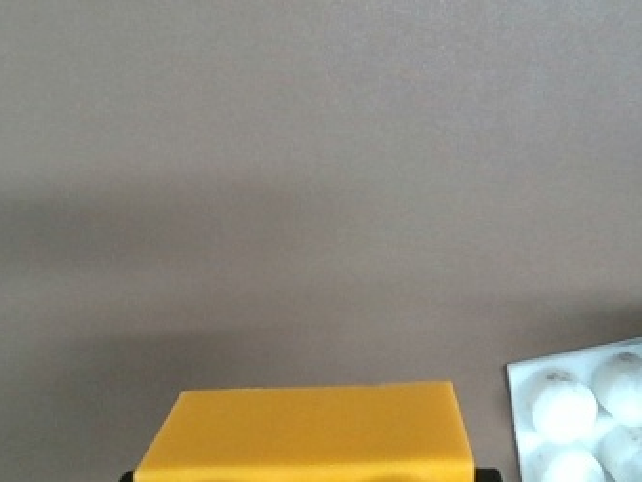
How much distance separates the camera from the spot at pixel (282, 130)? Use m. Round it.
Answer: 0.28 m
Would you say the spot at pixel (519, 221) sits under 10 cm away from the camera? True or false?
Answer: false
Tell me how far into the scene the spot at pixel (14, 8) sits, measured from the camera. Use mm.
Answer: 267 mm
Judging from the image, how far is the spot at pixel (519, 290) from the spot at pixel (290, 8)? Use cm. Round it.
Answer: 14 cm
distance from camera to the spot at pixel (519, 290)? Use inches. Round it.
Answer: 12 in
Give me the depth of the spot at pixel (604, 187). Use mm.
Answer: 290 mm
